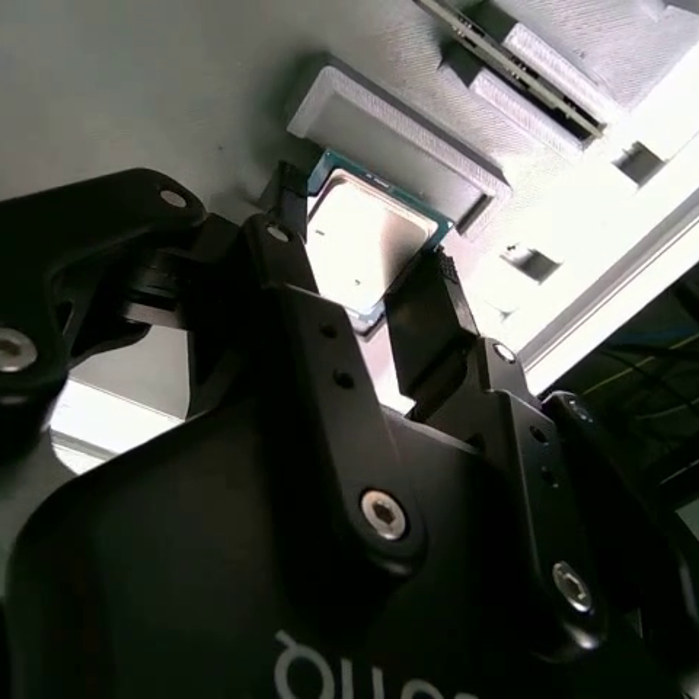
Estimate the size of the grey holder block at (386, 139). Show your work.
Real size ~ 5.8 cm
Endpoints: (304, 90), (500, 206)
Size in pixels = sqrt((500 - 304)**2 + (206 - 90)**2) = 228 px
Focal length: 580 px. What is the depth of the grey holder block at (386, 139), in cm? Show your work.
Distance = focal length * real size / size in pixels = 580 * 5.8 / 228 = 14.8 cm
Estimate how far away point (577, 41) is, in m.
0.136
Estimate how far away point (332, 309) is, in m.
0.101
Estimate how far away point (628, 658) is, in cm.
7.8
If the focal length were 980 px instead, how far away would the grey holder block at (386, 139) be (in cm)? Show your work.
Distance = focal length * real size / size in pixels = 980 * 5.8 / 228 = 24.9 cm
